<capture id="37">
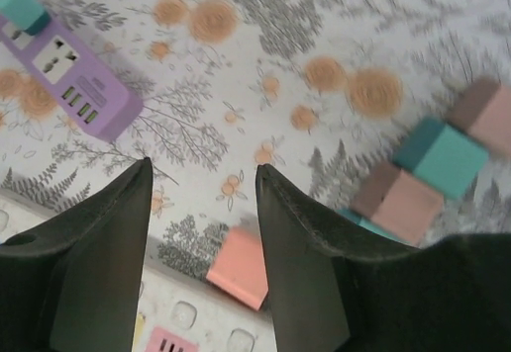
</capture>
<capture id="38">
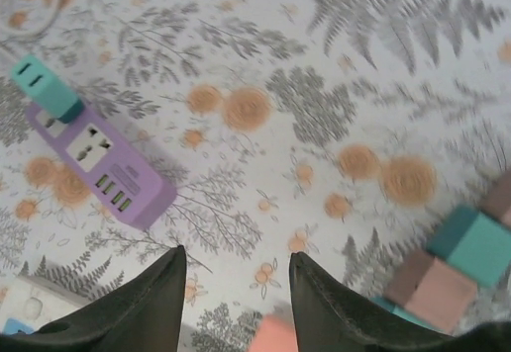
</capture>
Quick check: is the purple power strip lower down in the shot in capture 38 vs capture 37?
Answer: yes
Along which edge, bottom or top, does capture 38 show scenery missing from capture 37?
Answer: top
